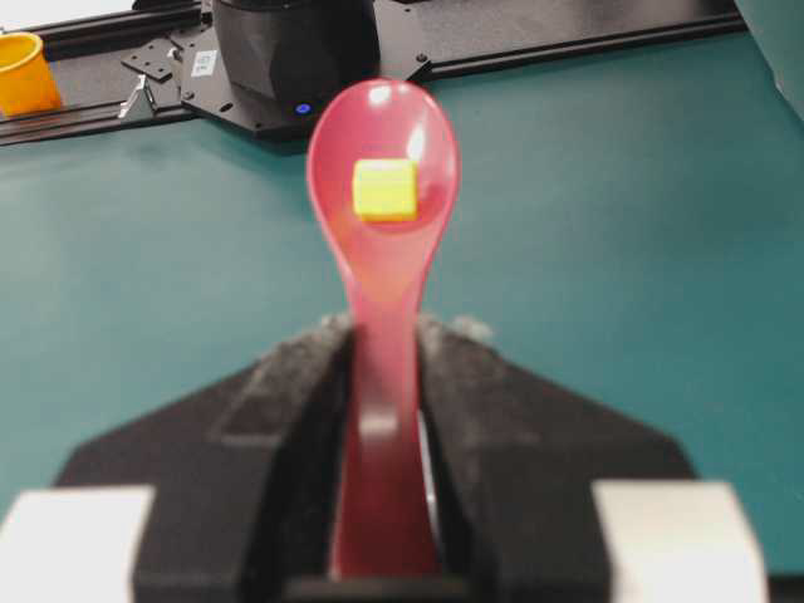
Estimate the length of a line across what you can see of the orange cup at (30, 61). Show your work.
Physical span ≈ 6.4 cm
Endpoints: (30, 33), (30, 113)
Span in the image = 113 - 33 = 80 px
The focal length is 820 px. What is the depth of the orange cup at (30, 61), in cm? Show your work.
Distance from the camera = focal length · physical span / span in the image = 820 · 6.4 / 80 = 65.6 cm
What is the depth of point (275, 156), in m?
0.616
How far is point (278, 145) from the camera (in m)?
0.625
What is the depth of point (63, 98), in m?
0.690
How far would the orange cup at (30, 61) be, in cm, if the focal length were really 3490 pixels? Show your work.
Distance from the camera = focal length · physical span / span in the image = 3490 · 6.4 / 80 = 279.2 cm
